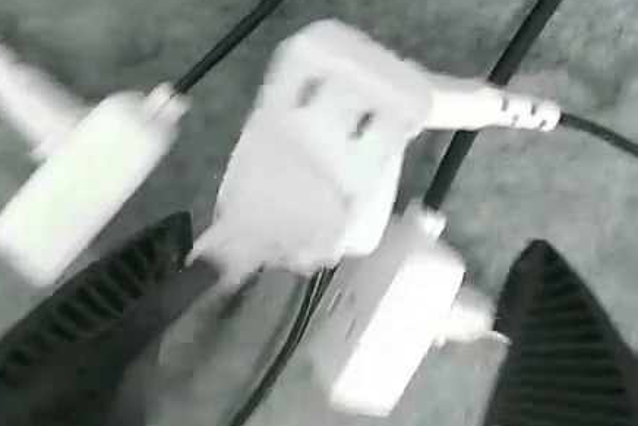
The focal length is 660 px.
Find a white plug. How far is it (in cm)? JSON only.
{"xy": [394, 303], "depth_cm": 17.5}
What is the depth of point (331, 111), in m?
0.13
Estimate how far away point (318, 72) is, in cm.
13.3
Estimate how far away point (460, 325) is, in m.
0.19
